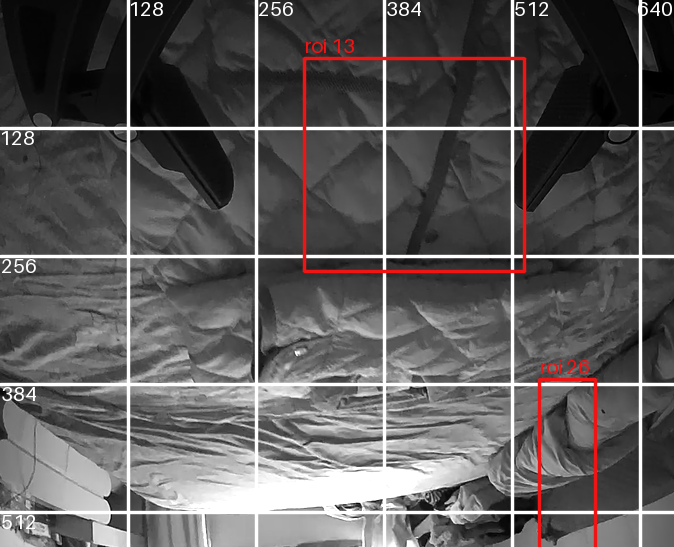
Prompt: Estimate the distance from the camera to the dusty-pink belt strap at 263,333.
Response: Roughly 31.1 cm

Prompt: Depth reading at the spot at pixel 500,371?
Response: Roughly 64.7 cm

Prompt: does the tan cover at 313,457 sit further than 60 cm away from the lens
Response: Yes

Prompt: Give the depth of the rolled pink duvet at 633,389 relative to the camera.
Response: Roughly 65.3 cm

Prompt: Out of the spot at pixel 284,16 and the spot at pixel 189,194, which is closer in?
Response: The spot at pixel 284,16

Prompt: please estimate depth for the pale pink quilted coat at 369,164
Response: Roughly 25.8 cm

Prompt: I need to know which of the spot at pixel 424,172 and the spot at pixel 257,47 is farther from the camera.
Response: The spot at pixel 424,172

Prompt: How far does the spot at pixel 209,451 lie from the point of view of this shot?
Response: Roughly 70.0 cm

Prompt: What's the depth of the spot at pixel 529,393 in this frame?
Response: Roughly 78.6 cm

